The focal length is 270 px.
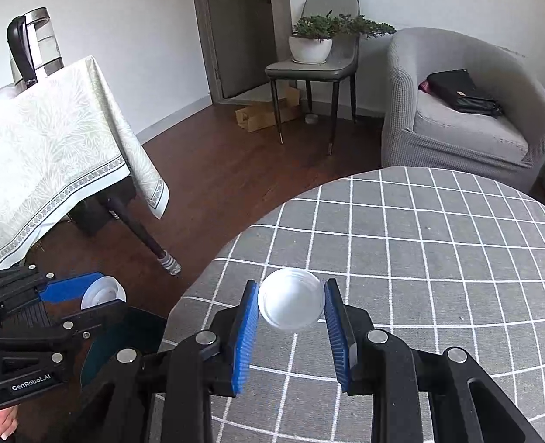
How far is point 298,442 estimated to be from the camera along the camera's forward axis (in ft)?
0.372

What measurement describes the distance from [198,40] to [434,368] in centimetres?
239.7

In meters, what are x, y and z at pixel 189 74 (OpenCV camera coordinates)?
(-0.698, -1.185, 1.881)

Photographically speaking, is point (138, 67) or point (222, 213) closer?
point (222, 213)

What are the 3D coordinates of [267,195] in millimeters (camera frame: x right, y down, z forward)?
(-20, -111, 1130)

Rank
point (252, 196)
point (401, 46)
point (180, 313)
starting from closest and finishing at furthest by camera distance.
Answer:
point (180, 313), point (401, 46), point (252, 196)

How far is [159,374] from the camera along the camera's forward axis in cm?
6.5

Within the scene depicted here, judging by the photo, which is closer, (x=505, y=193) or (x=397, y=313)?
(x=397, y=313)

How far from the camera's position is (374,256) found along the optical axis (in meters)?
0.203

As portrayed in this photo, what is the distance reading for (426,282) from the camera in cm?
17.7

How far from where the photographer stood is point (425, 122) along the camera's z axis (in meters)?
0.767

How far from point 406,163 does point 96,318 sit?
1.026m

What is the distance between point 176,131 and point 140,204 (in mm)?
881

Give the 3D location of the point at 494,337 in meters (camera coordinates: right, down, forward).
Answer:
(0.158, 0.086, 0.130)

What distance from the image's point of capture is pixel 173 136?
1775 millimetres

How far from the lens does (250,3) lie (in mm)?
1890

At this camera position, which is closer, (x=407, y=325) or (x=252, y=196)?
(x=407, y=325)

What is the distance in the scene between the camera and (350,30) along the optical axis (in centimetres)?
102.0

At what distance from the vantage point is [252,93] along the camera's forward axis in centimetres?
227.9

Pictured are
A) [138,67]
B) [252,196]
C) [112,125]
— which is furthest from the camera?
[138,67]

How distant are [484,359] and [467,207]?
163 millimetres

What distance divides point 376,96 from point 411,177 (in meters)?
1.354

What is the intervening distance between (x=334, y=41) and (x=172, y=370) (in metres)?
1.539
